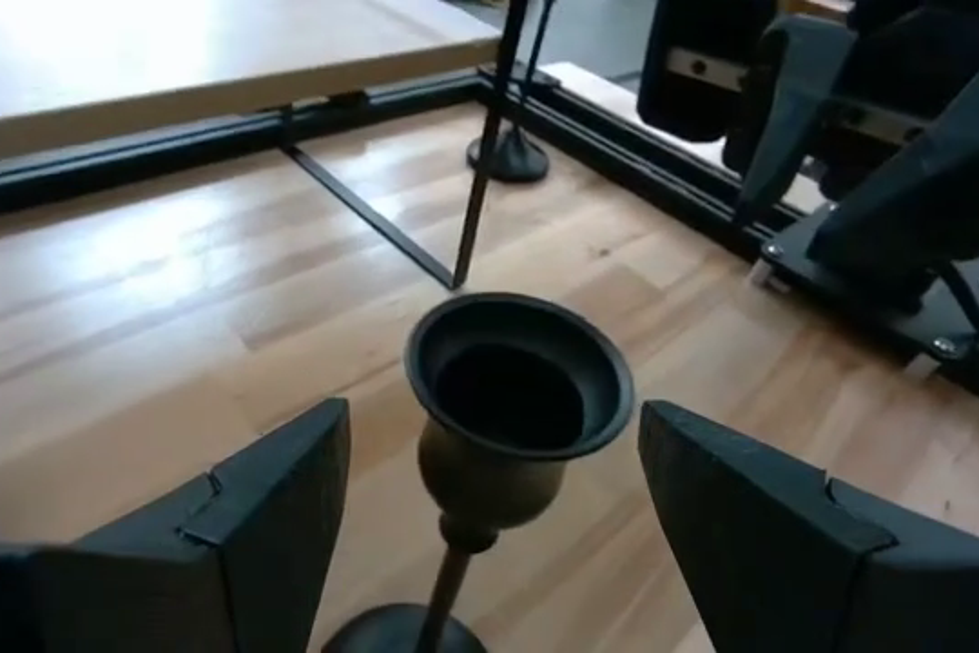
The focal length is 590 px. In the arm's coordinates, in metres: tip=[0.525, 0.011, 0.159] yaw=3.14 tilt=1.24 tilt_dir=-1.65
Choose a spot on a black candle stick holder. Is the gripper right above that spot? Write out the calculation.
Black candle stick holder: at (519, 374)
Where the gripper would land: (494, 433)
Gap right in the image ≈ 0.002 m
Gap up in the image ≈ 0.005 m
Image right, in the arm's axes = (cos(yaw), sin(yaw)) = (cos(3.14), sin(3.14)) = (-1.000, 0.002)
Image up, in the arm's axes = (-sin(yaw), cos(yaw)) = (-0.002, -1.000)
Move = gap right × image right + gap up × image up = 0.002 × (-1.000, 0.002) + 0.005 × (-0.002, -1.000) = (-0.002, -0.005) m
Goal = tip + move = (0.525, 0.011) + (-0.002, -0.005) = (0.523, 0.006) m
Distance to move = √((-0.002)² + (-0.005)²) = 0.005 m
Lined up (within 0.02 m)? 0.005 < 0.02, so yes
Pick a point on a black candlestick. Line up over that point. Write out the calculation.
Black candlestick: at (519, 165)
Where the gripper would land: (494, 433)
Gap right in the image ≈ 0.073 m
Gap up in the image ≈ 0.370 m
Image right, in the arm's axes = (cos(yaw), sin(yaw)) = (cos(3.14), sin(3.14)) = (-1.000, 0.002)
Image up, in the arm's axes = (-sin(yaw), cos(yaw)) = (-0.002, -1.000)
Move = gap right × image right + gap up × image up = 0.073 × (-1.000, 0.002) + 0.370 × (-0.002, -1.000) = (-0.074, -0.370) m
Goal = tip + move = (0.525, 0.011) + (-0.074, -0.370) = (0.451, -0.359) m
Distance to move = √((-0.074)² + (-0.370)²) = 0.377 m
Lined up before moving (within 0.02 m)? 0.377 ≥ 0.02, so no
